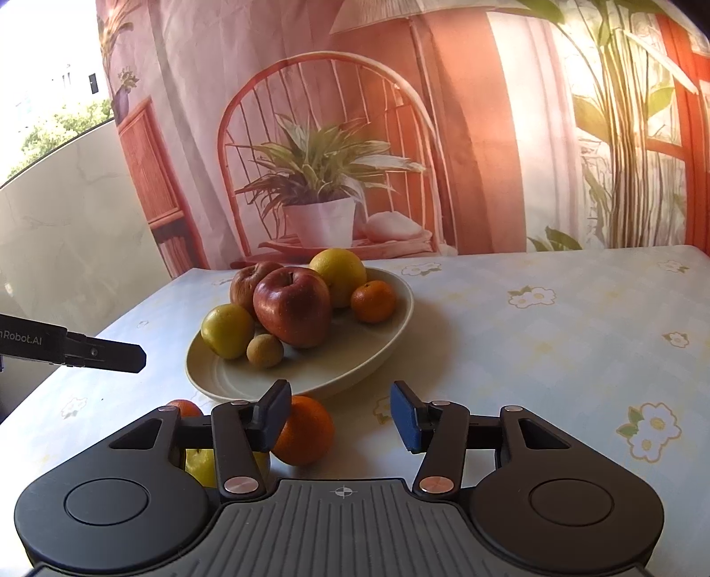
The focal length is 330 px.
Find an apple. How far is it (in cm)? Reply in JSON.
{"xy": [292, 299], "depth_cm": 23.3}
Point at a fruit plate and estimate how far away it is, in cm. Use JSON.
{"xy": [353, 349], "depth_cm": 24.8}
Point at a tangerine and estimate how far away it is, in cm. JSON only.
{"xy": [306, 435], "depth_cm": 14.5}
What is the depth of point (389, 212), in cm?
48.3
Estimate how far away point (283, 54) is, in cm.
39.5
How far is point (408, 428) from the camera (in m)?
0.105
